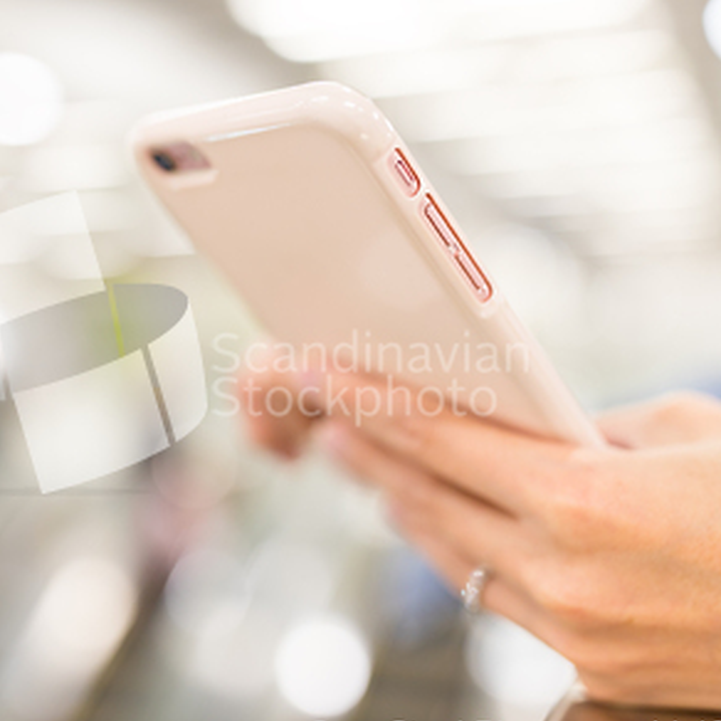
Input: Estimate the camera's range to the smartphone near (x=349, y=250). Roughly is fine. Reply in plain English.
Output: The estimated depth of the smartphone near (x=349, y=250) from the camera is 24 cm.
Input: camera to the spot at (x=534, y=549) distance pls
Roughly is fine. Reply in plain English.
Output: From the viewpoint of this photo, the spot at (x=534, y=549) is 24 cm away.
Input: Need depth of the spot at (x=527, y=383) from the camera. Roughly is fine. Reply in plain English.
Output: The spot at (x=527, y=383) appears at a camera distance of 23 cm.
Input: is the spot at (x=529, y=564) closer than 10 cm to the camera
Output: No.
Input: Distance of the spot at (x=670, y=640) from the lens? Roughly is fine. Reply in plain English.
Output: The spot at (x=670, y=640) lies at roughly 23 cm from the camera.
Input: I need the actual distance from the spot at (x=529, y=564) to the smartphone near (x=349, y=250), not the on-screen one. Roughly is fine. Reply in plain English.
Output: Between the spot at (x=529, y=564) and the smartphone near (x=349, y=250), the distance is 9 cm.
